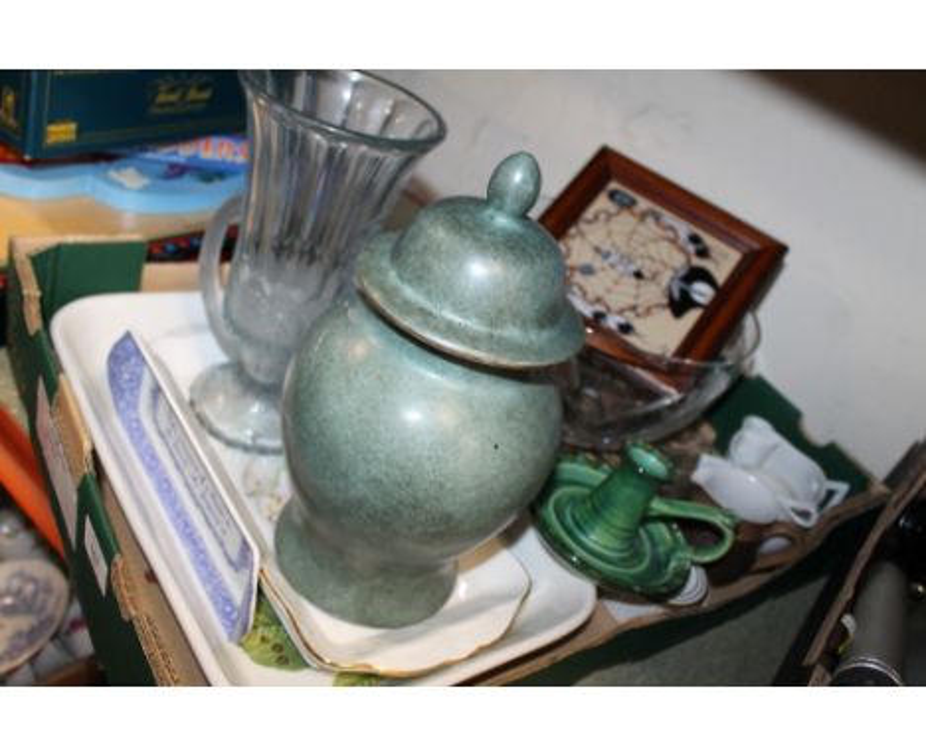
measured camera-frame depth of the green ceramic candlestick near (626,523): 85.4 cm
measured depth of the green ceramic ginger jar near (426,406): 68.9 cm
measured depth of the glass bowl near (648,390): 93.8 cm
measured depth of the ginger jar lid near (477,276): 67.5 cm
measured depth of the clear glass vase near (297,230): 88.7 cm
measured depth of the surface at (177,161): 113.9 cm
